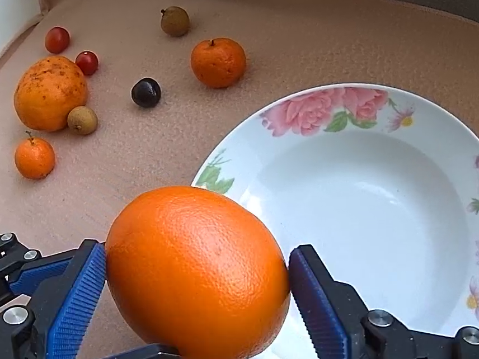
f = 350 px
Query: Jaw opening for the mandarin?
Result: 42 mm.
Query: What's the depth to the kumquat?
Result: 269 mm.
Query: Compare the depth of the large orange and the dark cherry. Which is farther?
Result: The dark cherry.
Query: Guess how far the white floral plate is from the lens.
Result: 176 mm.
